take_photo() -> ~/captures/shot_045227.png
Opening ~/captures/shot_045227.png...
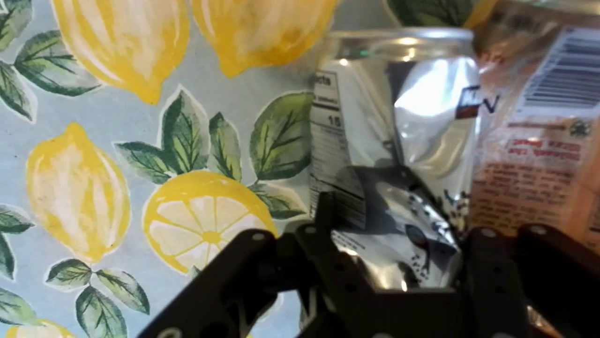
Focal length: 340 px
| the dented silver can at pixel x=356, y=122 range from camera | 135 millimetres. |
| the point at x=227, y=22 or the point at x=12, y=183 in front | The point at x=227, y=22. |
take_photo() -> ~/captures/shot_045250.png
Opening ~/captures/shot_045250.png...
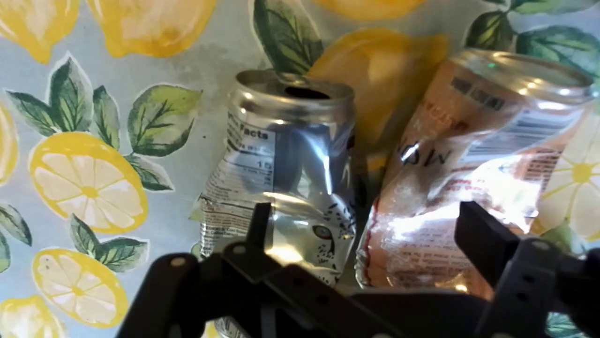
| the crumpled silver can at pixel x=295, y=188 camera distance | 160 millimetres. |
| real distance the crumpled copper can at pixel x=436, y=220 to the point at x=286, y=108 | 94 millimetres. |
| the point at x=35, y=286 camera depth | 278 millimetres. |
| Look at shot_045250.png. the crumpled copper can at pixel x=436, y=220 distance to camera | 170 millimetres. |
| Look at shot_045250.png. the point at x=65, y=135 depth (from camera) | 216 millimetres. |
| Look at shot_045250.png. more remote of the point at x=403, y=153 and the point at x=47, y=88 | The point at x=47, y=88. |
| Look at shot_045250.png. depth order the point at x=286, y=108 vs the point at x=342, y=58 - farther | The point at x=342, y=58. |
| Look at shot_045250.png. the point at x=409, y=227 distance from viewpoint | 172 millimetres. |
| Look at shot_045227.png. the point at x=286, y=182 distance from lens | 189 millimetres. |
